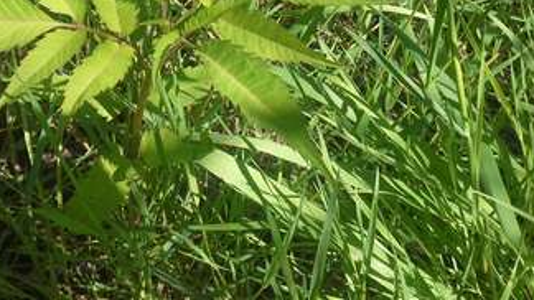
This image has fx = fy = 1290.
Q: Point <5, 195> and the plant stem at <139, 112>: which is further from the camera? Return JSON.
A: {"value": "point <5, 195>"}
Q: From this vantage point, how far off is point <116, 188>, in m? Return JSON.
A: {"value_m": 0.596}
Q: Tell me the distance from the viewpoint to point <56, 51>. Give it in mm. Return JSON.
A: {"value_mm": 539}
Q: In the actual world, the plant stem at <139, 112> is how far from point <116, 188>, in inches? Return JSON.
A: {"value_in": 1.5}
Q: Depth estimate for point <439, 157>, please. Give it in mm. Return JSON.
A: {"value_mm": 619}
